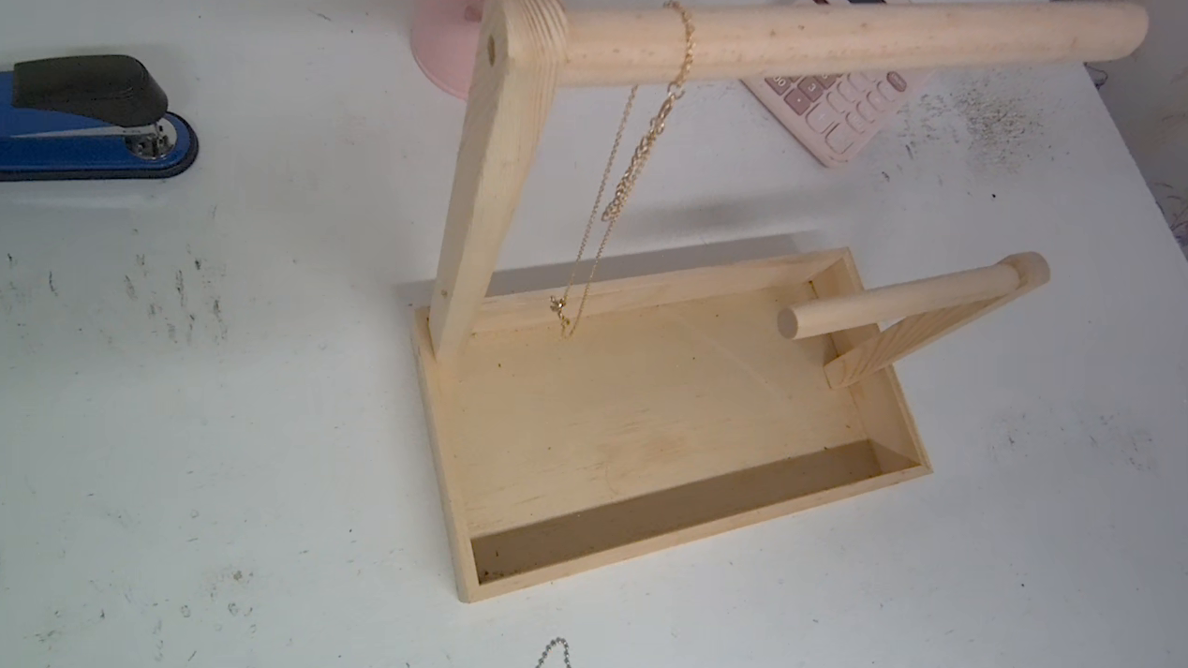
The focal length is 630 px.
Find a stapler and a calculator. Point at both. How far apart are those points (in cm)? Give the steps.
Stapler: pixel (67, 117), depth ≈ 33.1 cm
Calculator: pixel (829, 110), depth ≈ 49.8 cm
Gap in the image plane ≈ 48.3 cm
Depth gap = 49.8 − 33.1 = 16.7 cm
Distance = √(gap in the image plane² + depth gap²) = √(48.3² + 16.7²) = 51.1 cm
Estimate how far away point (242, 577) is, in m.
0.32
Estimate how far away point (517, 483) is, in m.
0.37
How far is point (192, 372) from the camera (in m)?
0.35
